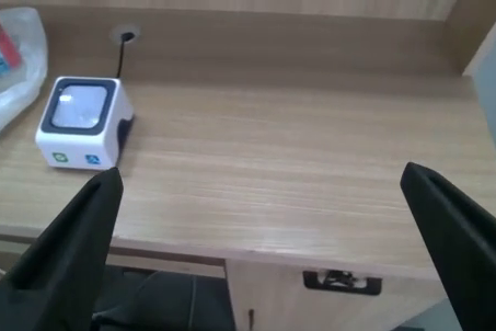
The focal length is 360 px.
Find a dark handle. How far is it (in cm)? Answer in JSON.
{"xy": [341, 283], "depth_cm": 47.5}
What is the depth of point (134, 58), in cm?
61.7
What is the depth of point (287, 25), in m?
0.659
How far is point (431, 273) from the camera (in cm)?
42.0
